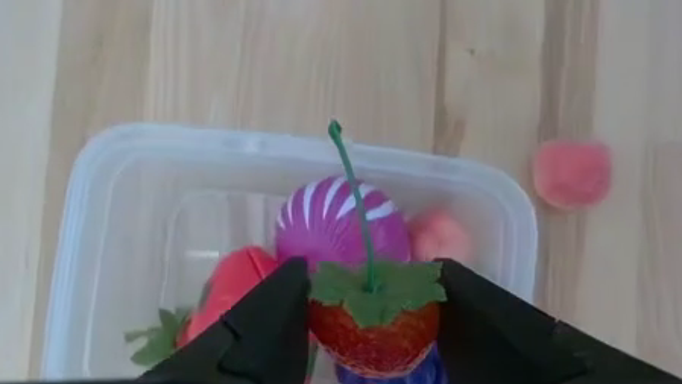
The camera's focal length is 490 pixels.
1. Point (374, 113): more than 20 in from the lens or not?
No
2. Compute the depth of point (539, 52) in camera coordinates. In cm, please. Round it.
23 cm.
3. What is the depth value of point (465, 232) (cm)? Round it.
Close to 20 cm.
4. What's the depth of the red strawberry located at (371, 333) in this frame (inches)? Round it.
That's 4 in.
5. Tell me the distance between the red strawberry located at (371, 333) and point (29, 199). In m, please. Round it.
Best guess: 0.22 m.
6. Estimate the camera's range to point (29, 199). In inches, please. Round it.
9 in, roughly.
